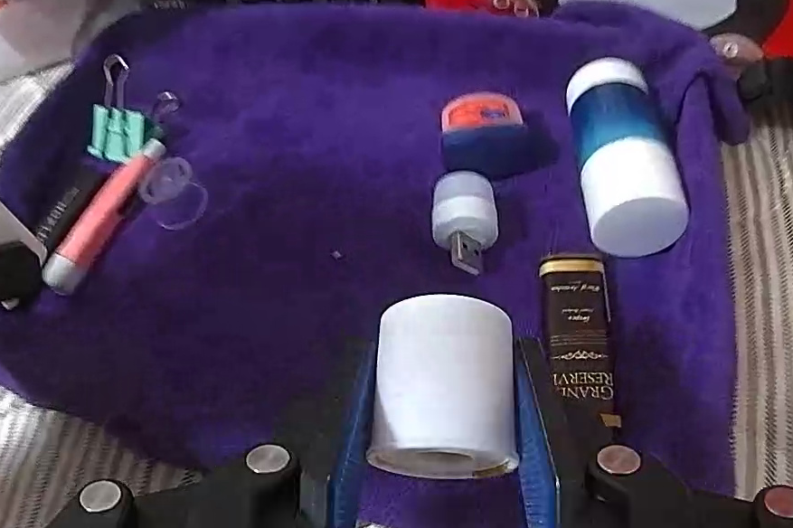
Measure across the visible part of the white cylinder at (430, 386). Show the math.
True span ≈ 2.6 cm
Edges: (375, 386), (513, 386)
Span in the image = 513 − 375 = 138 px
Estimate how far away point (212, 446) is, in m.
0.163
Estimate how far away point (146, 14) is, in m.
0.288
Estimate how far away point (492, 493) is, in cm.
14.7
